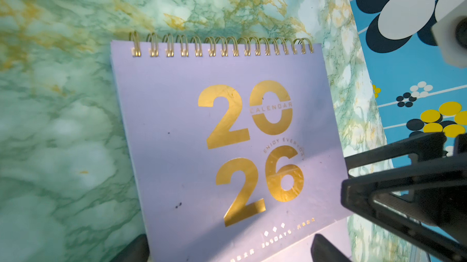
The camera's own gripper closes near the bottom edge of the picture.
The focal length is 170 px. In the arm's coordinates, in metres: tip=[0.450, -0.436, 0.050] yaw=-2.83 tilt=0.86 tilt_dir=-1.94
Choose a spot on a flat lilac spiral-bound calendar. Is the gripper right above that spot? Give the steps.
Flat lilac spiral-bound calendar: pixel (212, 160)
Going straight down, the gripper lands at: (215, 237)
Offset right in the image ≈ -0.004 m
Offset up in the image ≈ 0.043 m
Image right, in the arm's axes = (cos(yaw), sin(yaw)) = (cos(-2.83), sin(-2.83)) = (-0.952, -0.307)
Image up, in the arm's axes = (-sin(yaw), cos(yaw)) = (0.307, -0.952)
Move = offset right * image right + offset up * image up = -0.004 * (-0.952, -0.307) + 0.043 * (0.307, -0.952) = (0.017, -0.040) m
Target = tip + move = (0.450, -0.436) + (0.017, -0.040) = (0.467, -0.476) m
Distance to move = sqrt(0.017^2 + (-0.040)^2) = 0.043 m
Lined up (within 0.02 m)? 0.043 >= 0.02, so no
